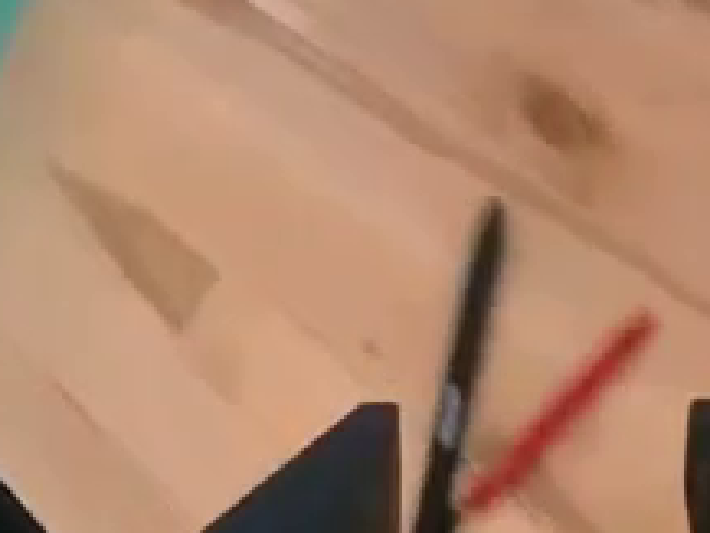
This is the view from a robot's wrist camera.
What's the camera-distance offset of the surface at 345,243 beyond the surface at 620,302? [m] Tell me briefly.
Approximately 0.06 m.
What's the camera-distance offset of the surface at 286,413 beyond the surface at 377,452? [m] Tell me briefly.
Approximately 0.30 m.
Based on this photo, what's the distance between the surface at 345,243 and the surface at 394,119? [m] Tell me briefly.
That's roughly 0.05 m.
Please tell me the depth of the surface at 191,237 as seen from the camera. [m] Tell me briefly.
About 0.43 m.
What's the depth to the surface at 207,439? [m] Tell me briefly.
That's 0.41 m.
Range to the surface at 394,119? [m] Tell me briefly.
About 0.39 m.
